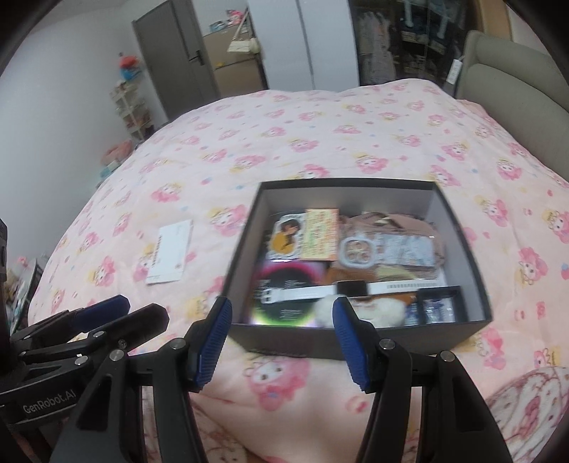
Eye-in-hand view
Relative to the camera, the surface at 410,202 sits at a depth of 12.7 in.
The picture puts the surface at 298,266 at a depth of 12.1 in.
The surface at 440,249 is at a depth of 10.4 in.
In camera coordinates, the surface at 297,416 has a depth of 7.7 in.
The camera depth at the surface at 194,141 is 29.0 in.
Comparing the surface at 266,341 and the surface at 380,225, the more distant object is the surface at 380,225.
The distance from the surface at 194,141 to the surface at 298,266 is 27.8 in.
